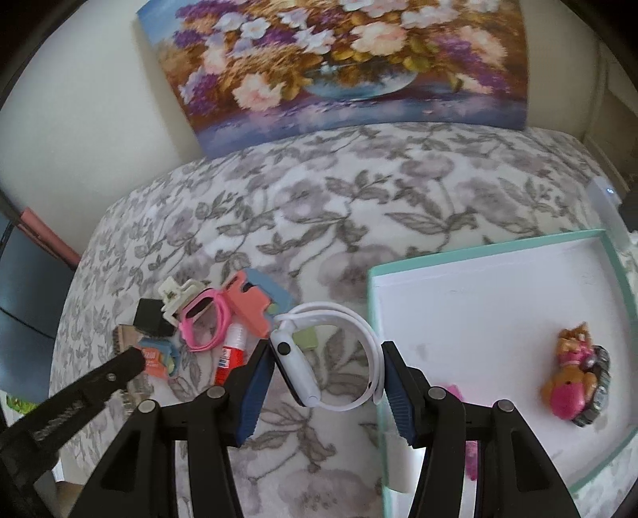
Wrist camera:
How far is the point at (351, 381) from me, looking through this camera? Give it in millimetres. Return JSON.
Answer: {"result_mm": 177}
Say the depth of the point at (347, 293). Give it in millimetres. Return JSON.
Answer: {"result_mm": 211}
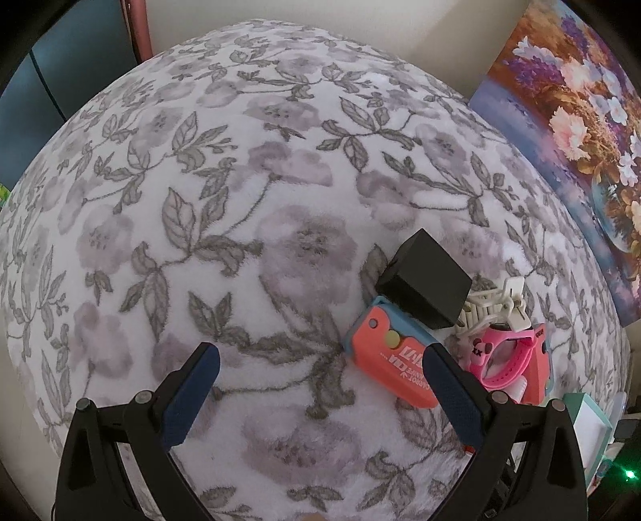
How far is the point at (170, 188) from me, looking through this camera? Give it in millimetres. Return JSON.
Answer: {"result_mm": 159}
Say the depth of the point at (255, 449). Give it in millimetres. Return JSON.
Answer: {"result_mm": 117}
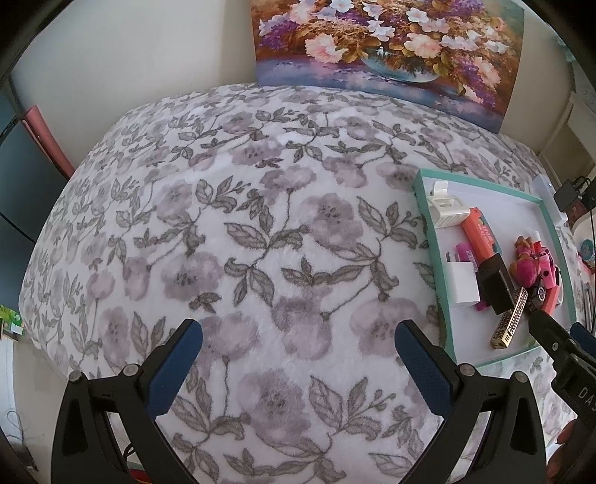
How far is the point at (358, 265) from me, looking through this camera? Give it in millimetres. Return JSON.
Answer: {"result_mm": 224}
Say the depth of the point at (223, 334). Give it in millimetres. Return JSON.
Answer: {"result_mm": 201}
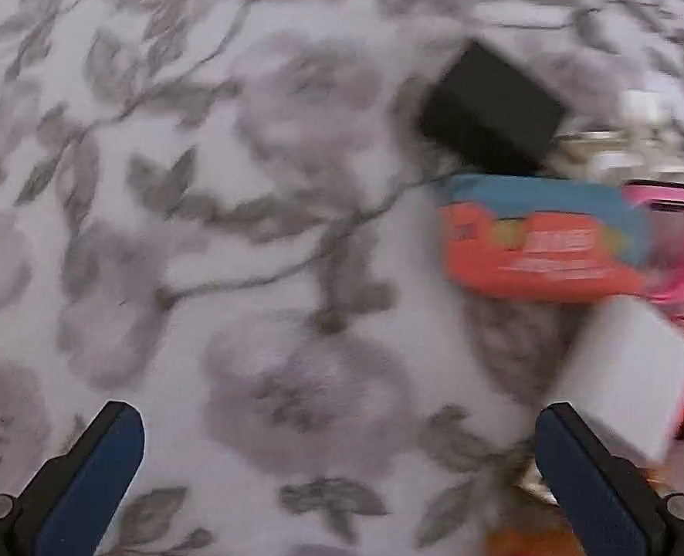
How far is the point at (119, 454) from me, looking through this camera? Give it in millimetres. Return JSON.
Answer: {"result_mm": 92}
Say the depth of the point at (189, 24). Give it in millimetres. Return JSON.
Answer: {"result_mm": 199}
